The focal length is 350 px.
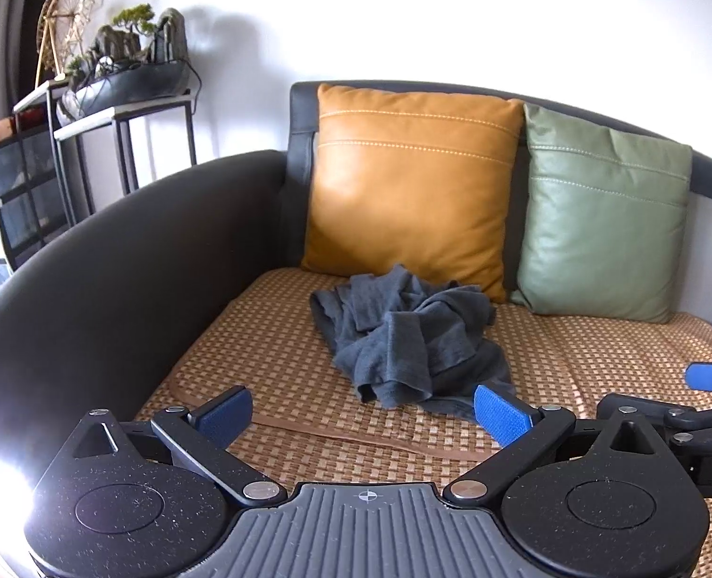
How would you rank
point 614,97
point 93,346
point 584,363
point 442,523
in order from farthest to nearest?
point 614,97 → point 584,363 → point 93,346 → point 442,523

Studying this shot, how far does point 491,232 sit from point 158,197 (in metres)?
0.549

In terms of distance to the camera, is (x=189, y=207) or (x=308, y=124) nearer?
(x=189, y=207)

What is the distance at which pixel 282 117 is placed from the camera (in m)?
0.810

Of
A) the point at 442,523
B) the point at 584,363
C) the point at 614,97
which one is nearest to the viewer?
the point at 442,523

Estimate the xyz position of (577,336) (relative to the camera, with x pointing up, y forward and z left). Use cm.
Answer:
(-7.8, 51.6, -37.6)

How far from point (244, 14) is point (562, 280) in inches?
38.07

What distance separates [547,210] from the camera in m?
0.560

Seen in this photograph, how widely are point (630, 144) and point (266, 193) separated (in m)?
0.755

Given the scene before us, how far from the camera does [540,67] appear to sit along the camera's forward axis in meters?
0.619

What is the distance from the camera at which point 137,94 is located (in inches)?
25.54

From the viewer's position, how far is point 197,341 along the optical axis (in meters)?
0.522

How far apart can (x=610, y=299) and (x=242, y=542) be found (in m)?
0.730

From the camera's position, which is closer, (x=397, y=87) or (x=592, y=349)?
(x=592, y=349)

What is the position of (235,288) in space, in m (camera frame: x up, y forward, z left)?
(0.002, 0.653, 0.230)

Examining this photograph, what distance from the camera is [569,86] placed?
24.45 inches

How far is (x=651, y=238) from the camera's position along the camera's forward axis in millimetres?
497

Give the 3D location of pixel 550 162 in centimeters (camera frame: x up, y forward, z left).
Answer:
(22.7, 53.0, -34.1)

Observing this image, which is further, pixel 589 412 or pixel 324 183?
pixel 324 183

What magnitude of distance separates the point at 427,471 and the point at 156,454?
297mm

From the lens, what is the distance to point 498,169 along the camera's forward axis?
0.557 m

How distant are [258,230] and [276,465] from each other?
1.718 ft

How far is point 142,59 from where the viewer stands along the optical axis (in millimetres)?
653
